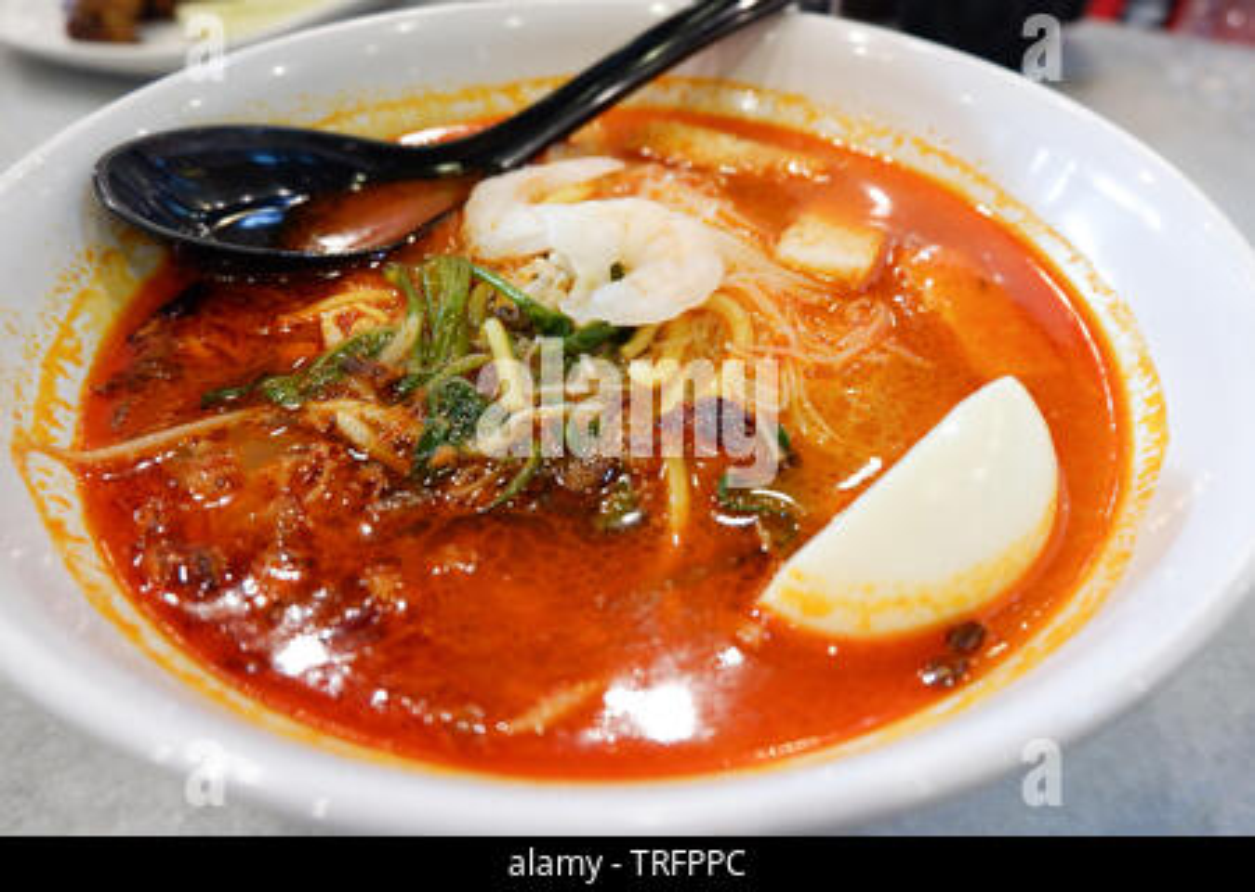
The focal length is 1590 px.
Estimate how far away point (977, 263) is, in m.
0.30
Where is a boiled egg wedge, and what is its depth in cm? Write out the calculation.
Location: (932, 528)
Edge pixels: (804, 628), (1050, 433)
Apparent span = √((1050 - 804)² + (628 - 433)²) = 314 px
True span ≈ 4.6 cm
Distance = focal length × true span / apparent span = 1590 × 4.6 / 314 = 23.3 cm
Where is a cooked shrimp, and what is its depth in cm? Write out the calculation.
Location: (598, 243)
Edge pixels: (472, 196), (715, 288)
Apparent span = √((715 - 472)² + (288 - 196)²) = 260 px
True span ≈ 4.6 cm
Distance = focal length × true span / apparent span = 1590 × 4.6 / 260 = 28.1 cm
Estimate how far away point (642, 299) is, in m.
0.28
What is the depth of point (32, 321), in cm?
26.3
